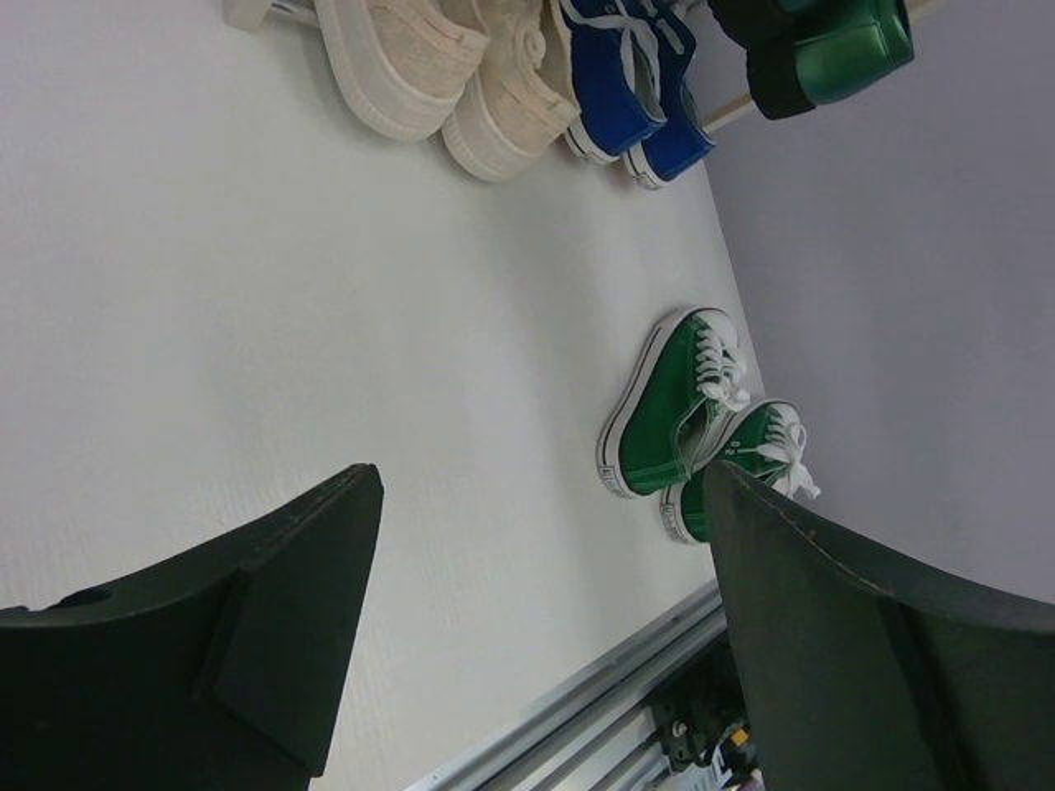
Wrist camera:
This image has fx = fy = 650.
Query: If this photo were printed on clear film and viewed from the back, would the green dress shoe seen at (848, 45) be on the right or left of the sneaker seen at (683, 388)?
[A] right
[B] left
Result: [B]
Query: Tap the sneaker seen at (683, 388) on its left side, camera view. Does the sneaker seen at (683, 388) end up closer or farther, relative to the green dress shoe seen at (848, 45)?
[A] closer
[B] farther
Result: [A]
